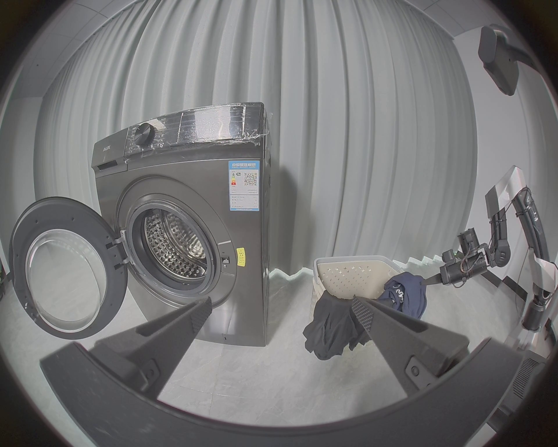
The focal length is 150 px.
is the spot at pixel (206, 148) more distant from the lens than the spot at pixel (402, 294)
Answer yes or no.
no
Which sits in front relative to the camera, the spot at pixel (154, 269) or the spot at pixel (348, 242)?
spot at pixel (154, 269)
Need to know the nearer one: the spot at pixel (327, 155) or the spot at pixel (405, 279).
spot at pixel (405, 279)
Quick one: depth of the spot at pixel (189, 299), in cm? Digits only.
43.5
